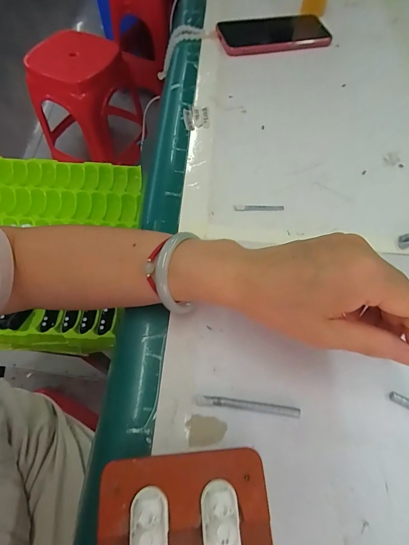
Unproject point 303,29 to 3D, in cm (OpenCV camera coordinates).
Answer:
(14.9, -36.5, 46.7)

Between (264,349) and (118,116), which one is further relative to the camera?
(118,116)

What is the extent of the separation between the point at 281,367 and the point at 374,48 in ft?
1.669

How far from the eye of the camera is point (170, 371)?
0.238 metres

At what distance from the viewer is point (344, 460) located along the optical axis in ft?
0.694

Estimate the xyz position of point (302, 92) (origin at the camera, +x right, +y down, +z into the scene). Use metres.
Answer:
(0.127, -0.234, 0.404)

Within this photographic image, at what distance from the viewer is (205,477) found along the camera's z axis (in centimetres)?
19.0

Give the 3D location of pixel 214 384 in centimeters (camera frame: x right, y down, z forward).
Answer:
(0.7, 8.3, 23.3)

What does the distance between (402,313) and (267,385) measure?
4.17 inches

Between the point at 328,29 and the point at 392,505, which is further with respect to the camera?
the point at 328,29

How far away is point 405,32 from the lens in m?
0.494

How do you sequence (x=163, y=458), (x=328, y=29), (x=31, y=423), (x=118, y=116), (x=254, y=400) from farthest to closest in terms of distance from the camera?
(x=118, y=116) > (x=328, y=29) > (x=31, y=423) > (x=254, y=400) > (x=163, y=458)

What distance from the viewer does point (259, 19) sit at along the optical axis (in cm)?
47.1

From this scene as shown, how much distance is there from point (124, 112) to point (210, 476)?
1.632 m

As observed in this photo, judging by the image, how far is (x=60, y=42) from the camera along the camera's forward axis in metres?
1.069

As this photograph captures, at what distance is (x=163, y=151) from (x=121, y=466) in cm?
30.2

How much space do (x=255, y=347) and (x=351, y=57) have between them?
461 millimetres

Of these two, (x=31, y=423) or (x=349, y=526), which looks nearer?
(x=349, y=526)

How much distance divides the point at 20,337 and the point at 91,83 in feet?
2.987

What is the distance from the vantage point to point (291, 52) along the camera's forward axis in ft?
1.466

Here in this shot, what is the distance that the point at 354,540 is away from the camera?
19.4 centimetres

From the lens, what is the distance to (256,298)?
0.192 metres

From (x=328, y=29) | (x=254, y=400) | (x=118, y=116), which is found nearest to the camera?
(x=254, y=400)
